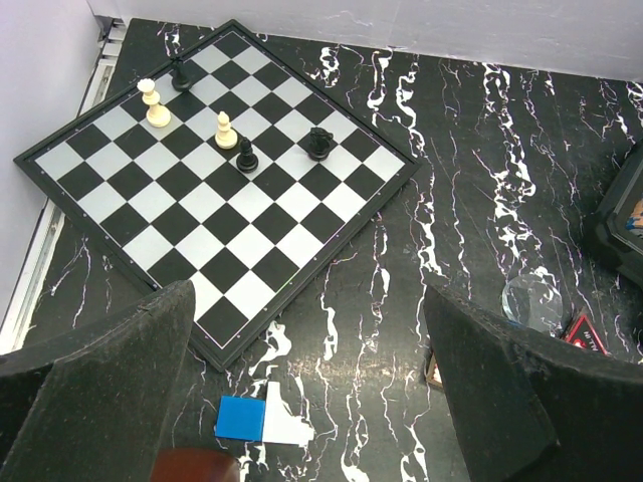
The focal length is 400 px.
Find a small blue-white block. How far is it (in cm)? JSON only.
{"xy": [239, 421], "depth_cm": 32.6}
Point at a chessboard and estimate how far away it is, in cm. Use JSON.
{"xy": [171, 206], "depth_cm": 40.8}
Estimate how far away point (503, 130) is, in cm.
51.6
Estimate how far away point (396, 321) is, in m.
0.406
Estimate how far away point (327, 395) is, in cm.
37.2
